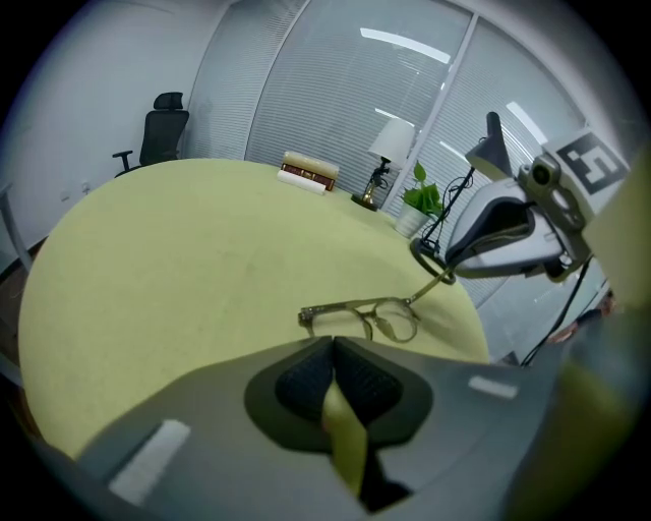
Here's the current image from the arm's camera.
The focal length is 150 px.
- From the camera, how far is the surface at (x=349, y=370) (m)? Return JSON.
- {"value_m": 0.081}
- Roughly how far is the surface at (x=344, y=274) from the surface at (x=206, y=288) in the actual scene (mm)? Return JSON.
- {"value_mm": 153}
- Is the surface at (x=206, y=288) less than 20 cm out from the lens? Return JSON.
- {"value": true}
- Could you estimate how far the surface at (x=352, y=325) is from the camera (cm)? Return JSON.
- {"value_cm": 14.4}
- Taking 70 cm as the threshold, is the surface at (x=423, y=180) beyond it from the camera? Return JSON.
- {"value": false}
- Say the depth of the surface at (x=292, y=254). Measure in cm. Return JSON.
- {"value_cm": 19.0}
